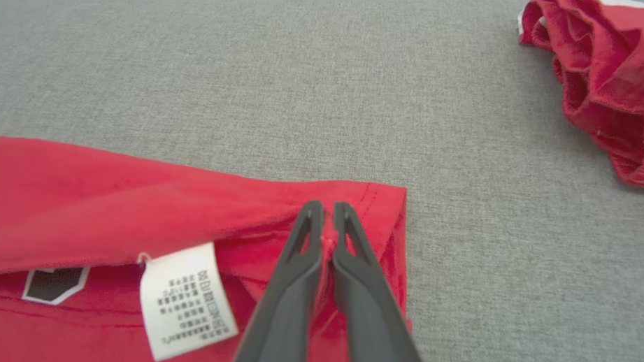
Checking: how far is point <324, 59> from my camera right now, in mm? 234 mm
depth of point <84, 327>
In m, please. 0.141 m
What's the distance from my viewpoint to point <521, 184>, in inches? 6.9 in
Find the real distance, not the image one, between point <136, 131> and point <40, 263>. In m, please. 0.096 m
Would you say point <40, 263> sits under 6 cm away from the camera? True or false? false
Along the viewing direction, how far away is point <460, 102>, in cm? 20.7 cm
